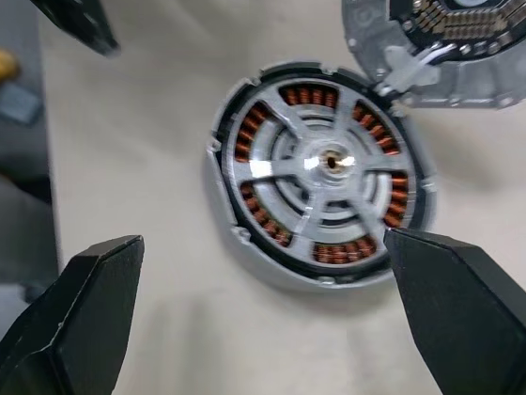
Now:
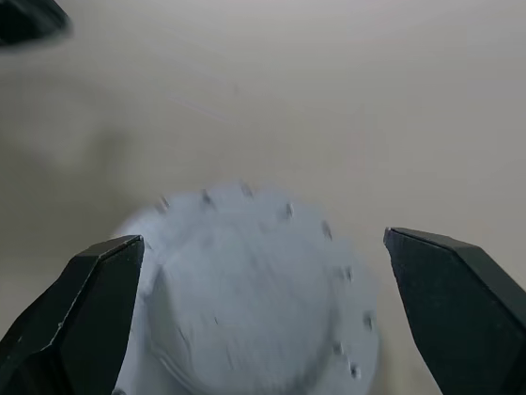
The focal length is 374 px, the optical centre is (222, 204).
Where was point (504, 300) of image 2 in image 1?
on the gripper
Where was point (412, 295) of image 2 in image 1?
on the gripper
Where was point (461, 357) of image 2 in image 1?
on the gripper
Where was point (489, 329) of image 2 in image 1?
on the gripper
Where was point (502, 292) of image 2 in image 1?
on the gripper
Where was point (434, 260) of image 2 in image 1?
on the gripper
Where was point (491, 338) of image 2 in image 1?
on the gripper
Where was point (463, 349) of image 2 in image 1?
on the gripper
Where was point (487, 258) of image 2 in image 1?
on the gripper
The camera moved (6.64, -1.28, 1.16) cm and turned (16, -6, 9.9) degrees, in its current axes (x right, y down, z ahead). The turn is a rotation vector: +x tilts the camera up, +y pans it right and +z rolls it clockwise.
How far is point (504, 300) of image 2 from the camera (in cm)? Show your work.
Match in image 1: it moves with the camera, so can't triangulate
Depth ≈ 6.4 cm
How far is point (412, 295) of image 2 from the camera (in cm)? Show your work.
Match in image 1: it moves with the camera, so can't triangulate
Depth ≈ 8.9 cm
